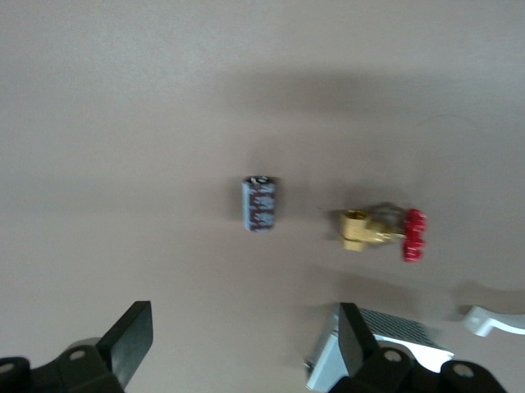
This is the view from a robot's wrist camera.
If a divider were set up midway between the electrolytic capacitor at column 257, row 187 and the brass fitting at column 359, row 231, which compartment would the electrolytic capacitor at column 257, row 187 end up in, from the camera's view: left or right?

Left

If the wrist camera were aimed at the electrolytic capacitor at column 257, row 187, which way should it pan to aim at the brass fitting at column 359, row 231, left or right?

Right

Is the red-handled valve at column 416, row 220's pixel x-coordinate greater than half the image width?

Yes

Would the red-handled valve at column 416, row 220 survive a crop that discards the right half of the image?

No

